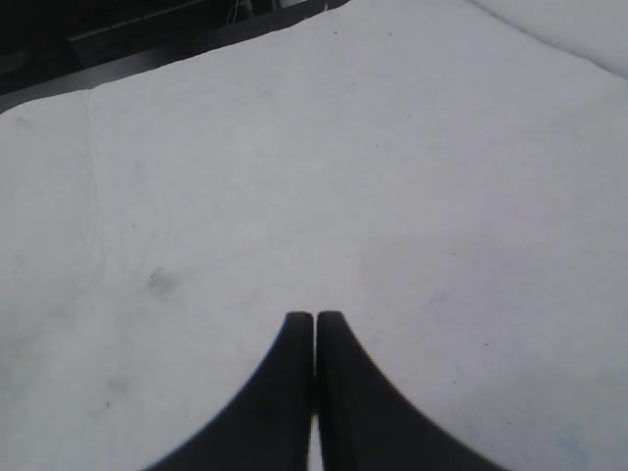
camera to the spot at pixel column 126, row 454 distance pls
Approximately 221 mm.

The spot at pixel column 467, row 229 — depth?
289 mm from the camera.

Let me know whether the spot at pixel column 352, row 157 is farther from the camera than 650 mm. (Y/N)
N.

I'd like to know the distance between the spot at pixel column 566, row 119 and the spot at pixel column 235, row 131.
~252 mm

need distance the spot at pixel column 347, row 387 to the spot at pixel column 438, row 321
Somewhere around 177 mm.

How far from the camera would you say the spot at pixel column 235, row 131 is?
Maybe 397 mm.

Find the depth of the spot at pixel column 566, row 119.
Estimated at 348 mm.

